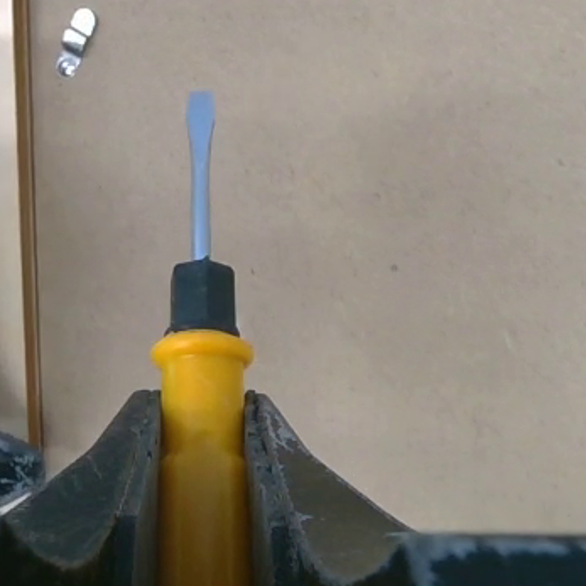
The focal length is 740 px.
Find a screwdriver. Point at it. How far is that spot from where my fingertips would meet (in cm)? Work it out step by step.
Where the fingertips would meet: at (207, 414), depth ≈ 14.8 cm
Screwdriver: at (200, 353), depth ≈ 13.2 cm
Forward = object depth - fingertip depth = 13.2 - 14.8 = -1.6 cm
Right of the fingertips ≈ -0.1 cm
Down from the fingertips ≈ -1.4 cm
Total distance = sqrt(forward^2 + right^2 + down^2) = sqrt((-1.6)^2 + (-0.1)^2 + (-1.4)^2) = 2.1 cm
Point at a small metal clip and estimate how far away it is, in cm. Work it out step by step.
Location: (85, 21)
Edges: (61, 73), (88, 9)
Size in pixels = sqrt((88 - 61)^2 + (73 - 9)^2) = 69 px
True size ≈ 2.3 cm
Depth = focal length * true size / size in pixels = 740 * 2.3 / 69 = 24.7 cm
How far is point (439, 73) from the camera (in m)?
0.218
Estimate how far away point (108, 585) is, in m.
0.057
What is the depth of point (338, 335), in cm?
24.0
